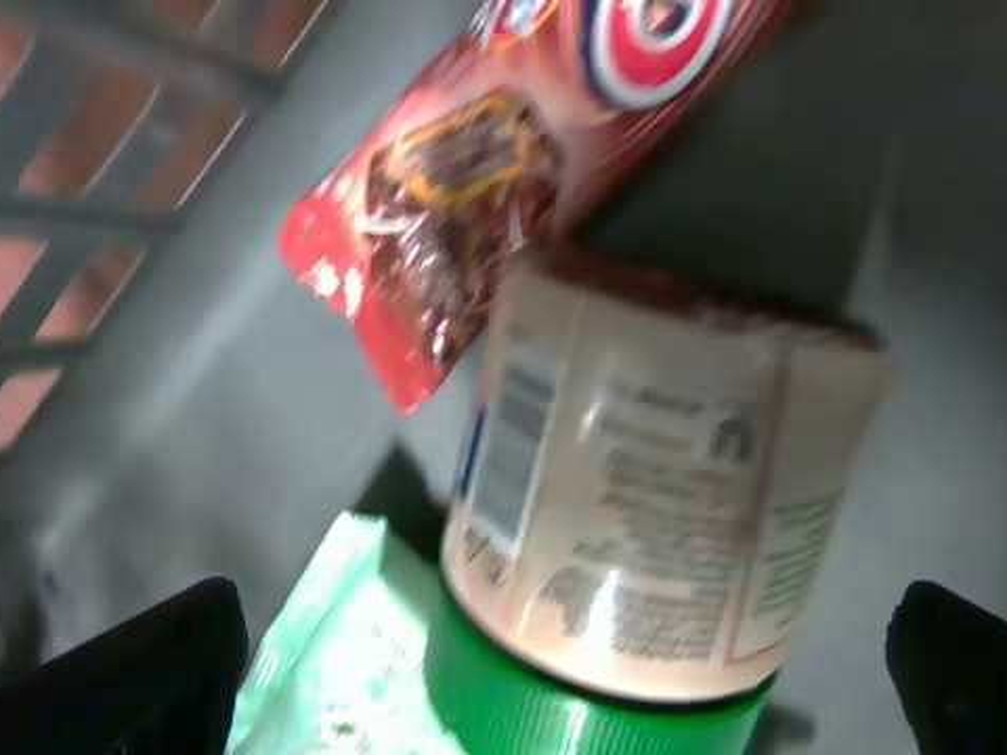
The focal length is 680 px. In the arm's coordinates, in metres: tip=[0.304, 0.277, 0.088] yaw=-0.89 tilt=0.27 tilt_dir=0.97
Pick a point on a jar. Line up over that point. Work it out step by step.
Jar: at (651, 504)
Going straight down, the gripper lands at: (556, 607)
Error right in the picture ~ 0.012 m
Error up in the picture ~ 0.017 m
Picture right, in the arm's axes = (cos(yaw), sin(yaw)) = (cos(-0.89), sin(-0.89)) = (0.629, -0.777)
Picture up, in the arm's axes = (-sin(yaw), cos(yaw)) = (0.777, 0.629)
Move = error right * picture right + error up * picture up = 0.012 * (0.629, -0.777) + 0.017 * (0.777, 0.629) = (0.021, 0.001) m
Goal = tip + move = (0.304, 0.277) + (0.021, 0.001) = (0.325, 0.278) m
Length of the move = sqrt(0.021**2 + 0.001**2) = 0.021 m
Lined up already (within 0.02 m)? 0.021 >= 0.02, so no
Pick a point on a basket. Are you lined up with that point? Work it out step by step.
Basket: at (11, 210)
Going straight down, the gripper lands at: (556, 607)
Error right in the picture ~ -0.086 m
Error up in the picture ~ 0.056 m
Picture right, in the arm's axes = (cos(yaw), sin(yaw)) = (cos(-0.89), sin(-0.89)) = (0.629, -0.777)
Picture up, in the arm's axes = (-sin(yaw), cos(yaw)) = (0.777, 0.629)
Move = error right * picture right + error up * picture up = -0.086 * (0.629, -0.777) + 0.056 * (0.777, 0.629) = (-0.011, 0.102) m
Goal = tip + move = (0.304, 0.277) + (-0.011, 0.102) = (0.293, 0.379) m
Length of the move = sqrt((-0.011)**2 + 0.102**2) = 0.103 m
Lined up (within 0.02 m)? 0.103 >= 0.02, so no
